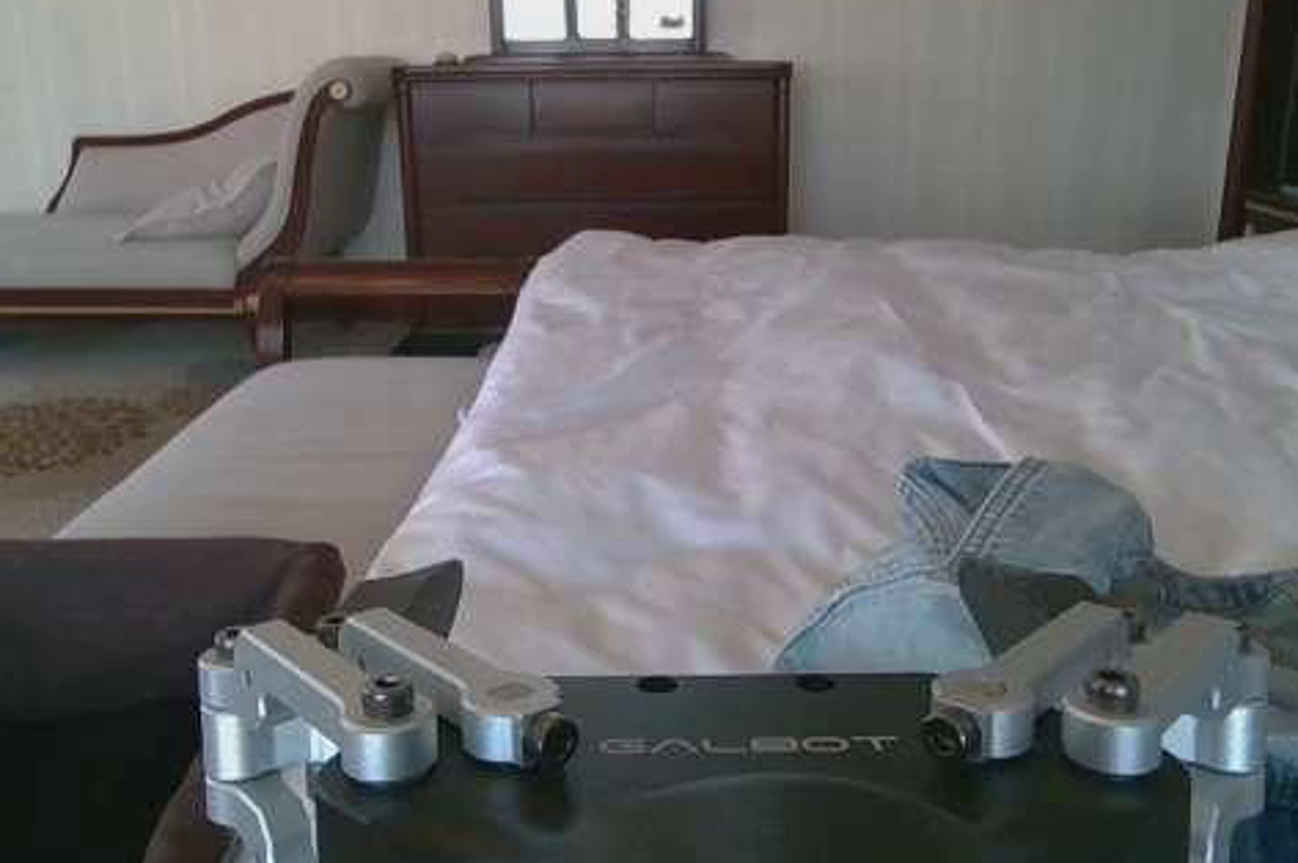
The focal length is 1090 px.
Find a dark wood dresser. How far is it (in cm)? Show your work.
Pixel: (526, 152)
Edge pixels: (403, 159), (788, 152)
Size in the image = sqrt((788 - 403)^2 + (159 - 152)^2) = 385 px
Physical size ≈ 113.6 cm
Distance from the camera = focal length * physical size / size in the image = 1090 * 113.6 / 385 = 321.6 cm
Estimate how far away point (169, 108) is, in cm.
361.2
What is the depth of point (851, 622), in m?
0.476
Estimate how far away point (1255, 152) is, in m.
3.570
